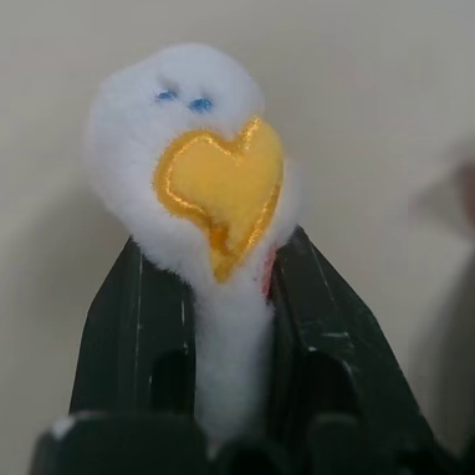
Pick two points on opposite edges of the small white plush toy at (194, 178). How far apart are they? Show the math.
True size ≈ 5.1 cm
Edge pixels: (142, 61), (270, 350)
Size in pixels = √((270 − 142)² + (350 − 61)²) = 316 px
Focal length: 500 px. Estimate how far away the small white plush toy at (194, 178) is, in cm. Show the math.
Depth = focal length × true size / size in pixels = 500 × 5.1 / 316 = 8.1 cm
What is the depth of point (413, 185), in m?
0.138
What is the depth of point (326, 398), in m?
0.063
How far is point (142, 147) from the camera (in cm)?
7.6
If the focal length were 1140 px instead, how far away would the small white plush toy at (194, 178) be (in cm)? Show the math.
Depth = focal length × true size / size in pixels = 1140 × 5.1 / 316 = 18.4 cm
